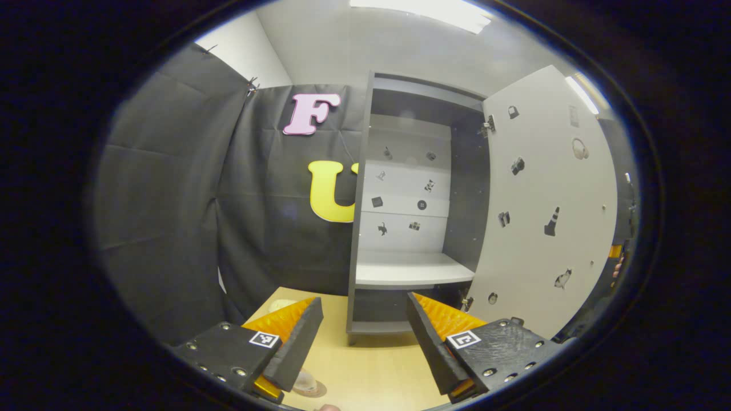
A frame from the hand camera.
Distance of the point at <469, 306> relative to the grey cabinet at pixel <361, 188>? 0.531 metres
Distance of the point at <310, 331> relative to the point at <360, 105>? 1.151 metres
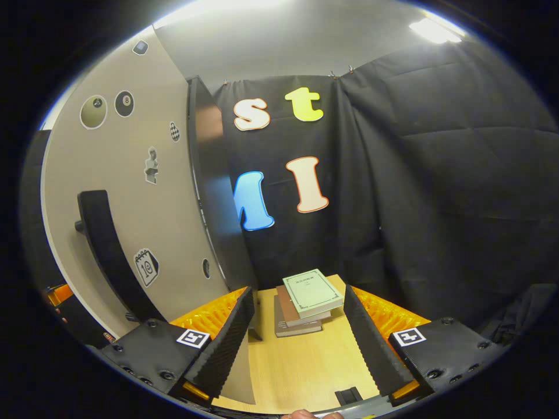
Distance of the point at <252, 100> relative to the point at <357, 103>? 0.592 metres
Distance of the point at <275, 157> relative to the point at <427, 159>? 0.729 metres
